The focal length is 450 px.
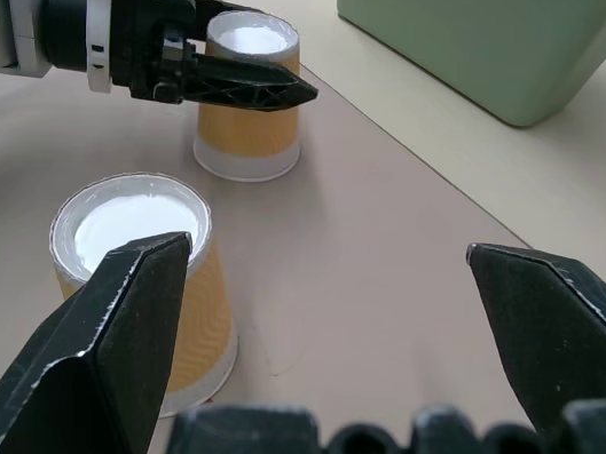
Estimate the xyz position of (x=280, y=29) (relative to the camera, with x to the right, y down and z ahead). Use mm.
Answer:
(-14, -121, 274)

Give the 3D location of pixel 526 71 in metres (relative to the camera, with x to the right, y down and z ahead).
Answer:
(0.166, -0.116, 0.333)

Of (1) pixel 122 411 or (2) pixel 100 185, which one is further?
(2) pixel 100 185

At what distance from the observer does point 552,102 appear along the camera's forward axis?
37.6 centimetres

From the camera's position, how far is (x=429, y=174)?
328 mm

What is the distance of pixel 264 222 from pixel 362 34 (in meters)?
0.296

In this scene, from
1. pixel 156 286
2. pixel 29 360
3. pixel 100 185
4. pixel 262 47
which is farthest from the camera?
pixel 262 47

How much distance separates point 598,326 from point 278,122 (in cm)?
24.0

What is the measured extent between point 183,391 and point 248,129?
0.154 meters

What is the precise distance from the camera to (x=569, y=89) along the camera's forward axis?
0.381 m

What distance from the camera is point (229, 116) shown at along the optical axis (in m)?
0.265

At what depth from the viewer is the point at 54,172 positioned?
0.905 ft

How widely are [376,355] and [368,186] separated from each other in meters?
0.126

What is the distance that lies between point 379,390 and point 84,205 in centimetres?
15.0

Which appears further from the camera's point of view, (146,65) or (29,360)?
(146,65)

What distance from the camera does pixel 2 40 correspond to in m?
0.220

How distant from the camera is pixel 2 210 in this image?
25.0cm

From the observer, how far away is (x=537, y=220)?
0.307 metres

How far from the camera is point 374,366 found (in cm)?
21.9

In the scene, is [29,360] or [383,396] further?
[383,396]

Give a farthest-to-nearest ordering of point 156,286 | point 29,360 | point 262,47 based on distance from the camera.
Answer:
1. point 262,47
2. point 156,286
3. point 29,360

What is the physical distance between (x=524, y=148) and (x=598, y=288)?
0.334 m

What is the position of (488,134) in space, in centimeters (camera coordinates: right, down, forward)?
(15.3, -7.7, 37.3)
